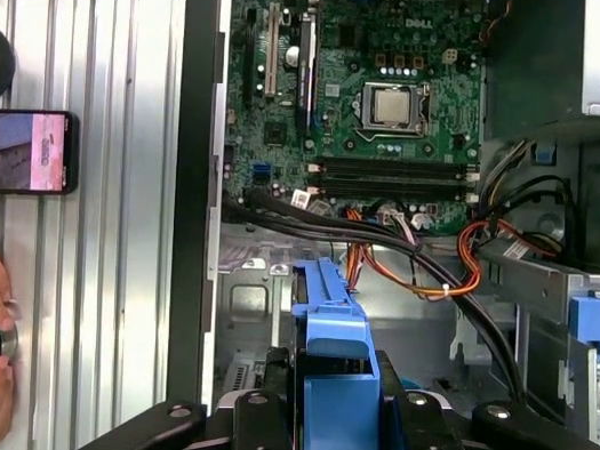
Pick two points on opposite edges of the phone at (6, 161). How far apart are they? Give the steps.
Physical size ≈ 7.8 cm
Endpoints: (6, 192), (7, 109)
Size in pixels = √((7 - 6)² + (192 - 109)²) = 83 px
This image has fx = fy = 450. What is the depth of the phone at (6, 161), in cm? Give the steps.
Depth = focal length · physical size / size in pixels = 450 · 7.8 / 83 = 42.3 cm
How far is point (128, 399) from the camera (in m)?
0.435
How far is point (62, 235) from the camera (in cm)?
43.7
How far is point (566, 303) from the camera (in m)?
0.290
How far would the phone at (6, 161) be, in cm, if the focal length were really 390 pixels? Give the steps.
Depth = focal length · physical size / size in pixels = 390 · 7.8 / 83 = 36.7 cm
